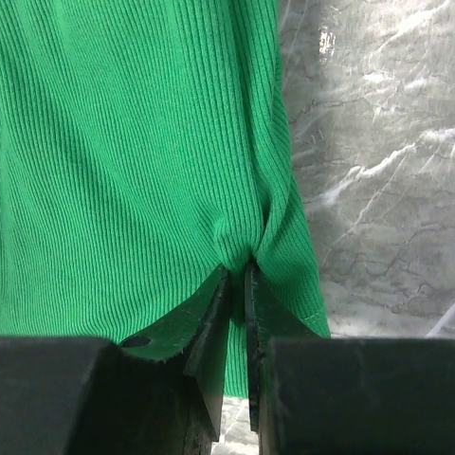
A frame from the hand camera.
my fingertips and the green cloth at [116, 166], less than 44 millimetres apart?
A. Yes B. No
B
